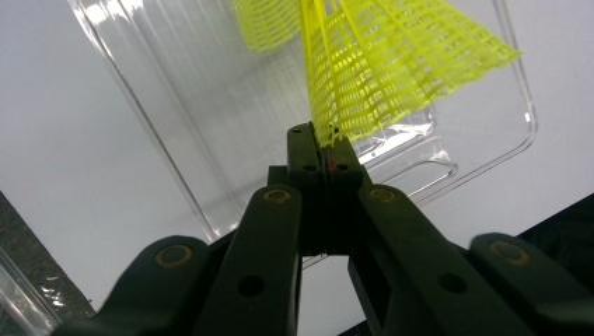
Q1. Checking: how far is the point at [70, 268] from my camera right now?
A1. 7.6 in

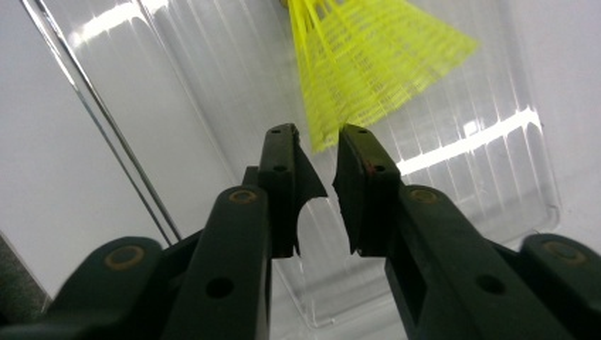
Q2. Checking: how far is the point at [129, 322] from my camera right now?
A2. 1.9 in

